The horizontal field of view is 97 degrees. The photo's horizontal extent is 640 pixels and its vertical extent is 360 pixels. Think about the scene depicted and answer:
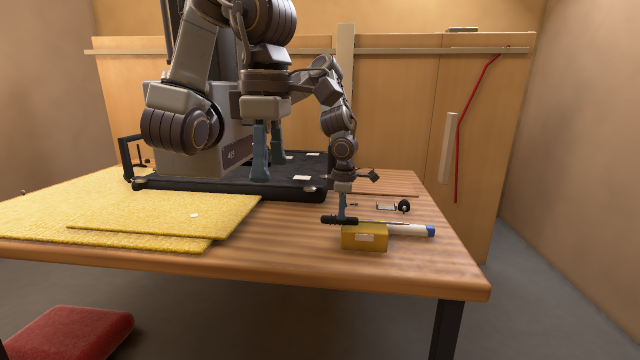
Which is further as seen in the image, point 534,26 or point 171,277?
point 534,26

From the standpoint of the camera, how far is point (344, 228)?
0.796m

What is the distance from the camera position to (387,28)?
7.640 feet

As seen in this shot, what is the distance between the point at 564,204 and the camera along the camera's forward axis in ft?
6.143

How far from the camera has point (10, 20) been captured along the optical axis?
77.77 inches

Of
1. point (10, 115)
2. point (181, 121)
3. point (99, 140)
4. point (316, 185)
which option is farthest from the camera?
point (99, 140)

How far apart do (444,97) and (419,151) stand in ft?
1.125

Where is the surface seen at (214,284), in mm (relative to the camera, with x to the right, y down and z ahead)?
(-646, 640, 1743)

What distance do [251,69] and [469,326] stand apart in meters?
1.658

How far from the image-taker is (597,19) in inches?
66.23

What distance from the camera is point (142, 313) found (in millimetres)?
1515

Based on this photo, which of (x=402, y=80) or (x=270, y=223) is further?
(x=402, y=80)

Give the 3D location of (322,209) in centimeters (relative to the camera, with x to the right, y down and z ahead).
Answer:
(0.9, 11.0, 106.5)

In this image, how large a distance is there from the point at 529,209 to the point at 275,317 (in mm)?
2081

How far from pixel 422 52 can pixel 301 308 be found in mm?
1573

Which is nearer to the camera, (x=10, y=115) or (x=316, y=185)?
(x=316, y=185)

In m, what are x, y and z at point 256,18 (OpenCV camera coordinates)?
(-0.067, -0.172, 0.302)

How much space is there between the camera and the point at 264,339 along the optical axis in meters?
1.367

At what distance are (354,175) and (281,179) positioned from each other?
0.529 meters

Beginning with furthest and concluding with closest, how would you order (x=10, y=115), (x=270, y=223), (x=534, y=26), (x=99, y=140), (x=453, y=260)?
(x=99, y=140), (x=534, y=26), (x=10, y=115), (x=270, y=223), (x=453, y=260)

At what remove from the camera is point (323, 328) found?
1433mm

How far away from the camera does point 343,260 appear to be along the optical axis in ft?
2.467

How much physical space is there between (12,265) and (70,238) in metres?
1.778
